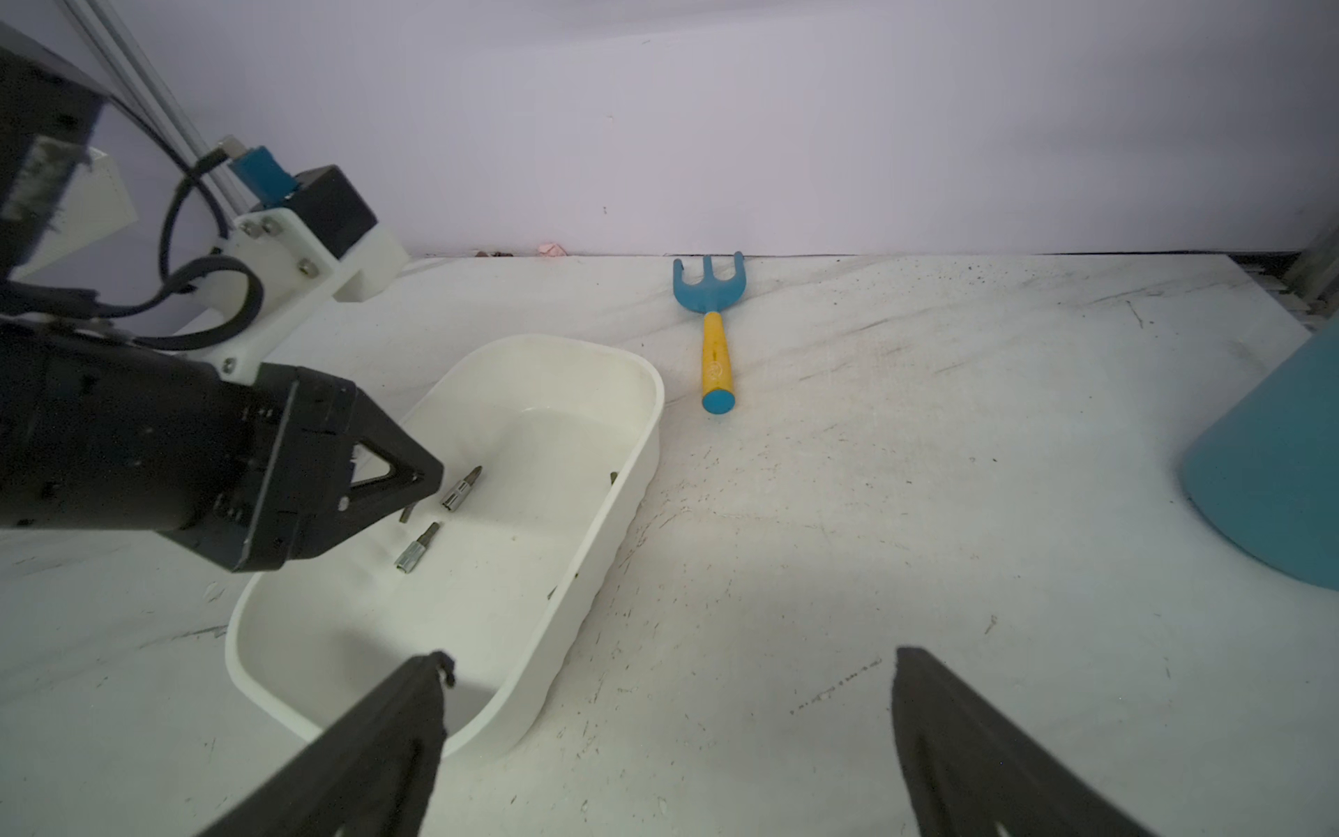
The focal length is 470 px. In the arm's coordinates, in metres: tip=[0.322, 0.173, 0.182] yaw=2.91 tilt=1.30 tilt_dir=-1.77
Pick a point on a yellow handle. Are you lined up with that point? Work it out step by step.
Yellow handle: pixel (718, 385)
Where the gripper would land if it went straight down: (712, 830)
Error right in the picture: about 0.026 m
Error up in the picture: about 0.239 m
Picture right, in the arm's axes = (cos(yaw), sin(yaw)) = (cos(2.91), sin(2.91)) = (-0.973, 0.230)
Picture up, in the arm's axes = (-sin(yaw), cos(yaw)) = (-0.230, -0.973)
Move = error right * picture right + error up * picture up = 0.026 * (-0.973, 0.230) + 0.239 * (-0.230, -0.973) = (-0.080, -0.227) m
New position = tip + move = (0.322, 0.173) + (-0.080, -0.227) = (0.242, -0.054) m
Distance to move = sqrt((-0.080)^2 + (-0.227)^2) = 0.241 m
Lined up (within 0.02 m)? 0.241 >= 0.02, so no
